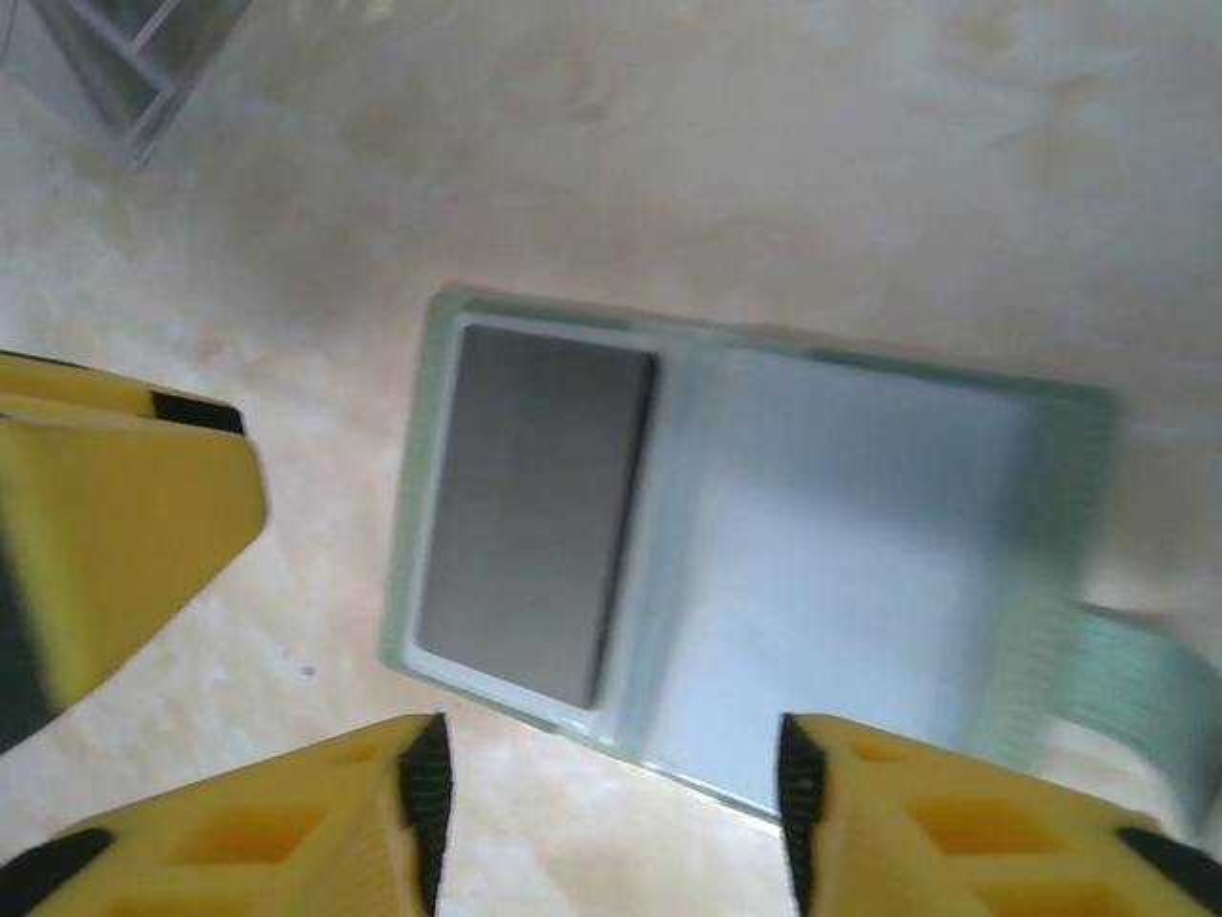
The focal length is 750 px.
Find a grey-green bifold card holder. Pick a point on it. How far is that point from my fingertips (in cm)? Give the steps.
Where the fingertips would meet: pixel (616, 750), depth ≈ 9.3 cm
Grey-green bifold card holder: pixel (676, 533), depth ≈ 17.2 cm
Ahead = object depth - fingertip depth = 17.2 - 9.3 = 7.9 cm
Right of the fingertips ≈ 1.4 cm
Down from the fingertips ≈ -2.0 cm
Total distance = √(ahead² + right² + down²) = √(7.9² + 1.4² + (-2.0)²) = 8.3 cm
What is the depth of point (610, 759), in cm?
18.6
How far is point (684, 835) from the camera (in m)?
0.18
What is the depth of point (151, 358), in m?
0.26
